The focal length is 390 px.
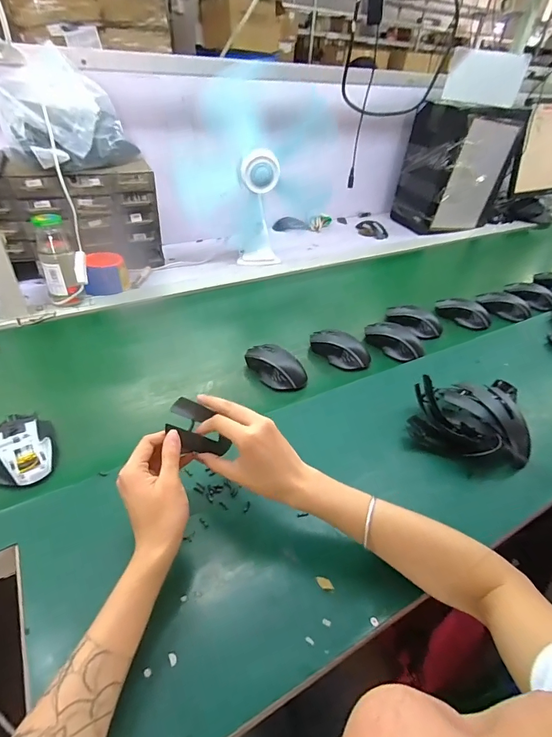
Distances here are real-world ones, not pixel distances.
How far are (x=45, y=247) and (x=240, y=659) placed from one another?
2.356ft

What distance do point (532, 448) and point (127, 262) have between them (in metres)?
0.859

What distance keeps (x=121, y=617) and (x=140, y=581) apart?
0.028 meters

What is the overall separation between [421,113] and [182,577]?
1.417m

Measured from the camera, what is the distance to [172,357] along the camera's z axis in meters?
0.947

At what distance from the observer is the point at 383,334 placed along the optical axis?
73.4 centimetres

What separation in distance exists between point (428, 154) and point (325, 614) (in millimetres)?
1319

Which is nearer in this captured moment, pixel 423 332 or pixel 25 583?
pixel 25 583

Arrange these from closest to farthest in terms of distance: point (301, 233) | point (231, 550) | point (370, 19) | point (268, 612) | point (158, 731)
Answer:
point (158, 731), point (268, 612), point (231, 550), point (370, 19), point (301, 233)

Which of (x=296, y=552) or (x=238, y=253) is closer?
(x=296, y=552)

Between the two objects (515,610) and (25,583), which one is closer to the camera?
(515,610)

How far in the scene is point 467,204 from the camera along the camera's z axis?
133.5 cm

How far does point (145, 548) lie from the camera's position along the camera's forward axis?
13.70 inches

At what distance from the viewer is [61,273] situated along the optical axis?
2.386 feet

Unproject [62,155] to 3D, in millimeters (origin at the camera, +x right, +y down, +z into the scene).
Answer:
(-391, -390, 706)

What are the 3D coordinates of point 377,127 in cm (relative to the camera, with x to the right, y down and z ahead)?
(35.1, -83.2, 133.1)

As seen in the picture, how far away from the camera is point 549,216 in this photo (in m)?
1.650

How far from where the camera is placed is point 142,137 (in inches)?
36.49

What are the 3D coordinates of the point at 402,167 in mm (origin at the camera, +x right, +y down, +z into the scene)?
(431, -683, 1311)

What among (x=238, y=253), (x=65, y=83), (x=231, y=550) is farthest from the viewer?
(x=238, y=253)

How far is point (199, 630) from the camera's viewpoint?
0.366 m

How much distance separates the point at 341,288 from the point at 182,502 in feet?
3.708

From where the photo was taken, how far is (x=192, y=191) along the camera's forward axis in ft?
3.402
